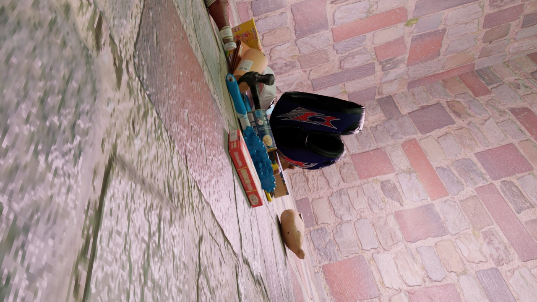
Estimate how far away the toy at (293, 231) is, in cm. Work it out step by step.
Endpoints: (295, 210), (295, 255)
Real size ≈ 14.7 cm
Size in pixels = 255 - 210 = 45 px
Focal length ≈ 380 px
Depth = focal length · real size / size in pixels = 380 · 14.7 / 45 = 124.1 cm
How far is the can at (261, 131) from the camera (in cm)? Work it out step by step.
Endpoints: (255, 109), (271, 151)
Real size ≈ 11.7 cm
Size in pixels = √((271 - 255)² + (151 - 109)²) = 45 px
Depth = focal length · real size / size in pixels = 380 · 11.7 / 45 = 98.8 cm
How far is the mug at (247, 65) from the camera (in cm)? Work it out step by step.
Endpoints: (266, 57), (239, 88)
Real size ≈ 11.9 cm
Size in pixels = √((266 - 239)² + (88 - 57)²) = 41 px
Depth = focal length · real size / size in pixels = 380 · 11.9 / 41 = 110.3 cm
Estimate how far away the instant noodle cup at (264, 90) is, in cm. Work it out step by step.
Endpoints: (268, 66), (268, 111)
Real size ≈ 14.8 cm
Size in pixels = 111 - 66 = 45 px
Depth = focal length · real size / size in pixels = 380 · 14.8 / 45 = 125.0 cm
